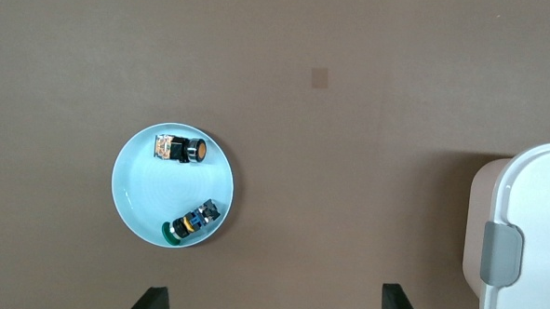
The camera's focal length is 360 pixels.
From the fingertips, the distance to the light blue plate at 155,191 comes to 440 millimeters.
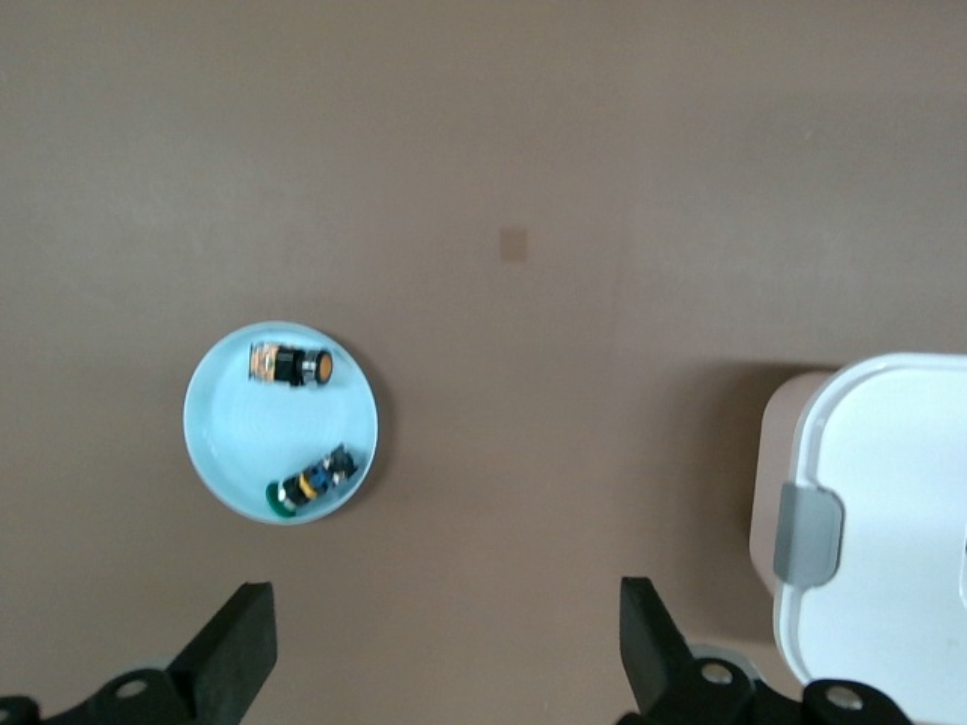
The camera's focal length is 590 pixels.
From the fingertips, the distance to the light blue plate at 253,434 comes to 447 millimeters.
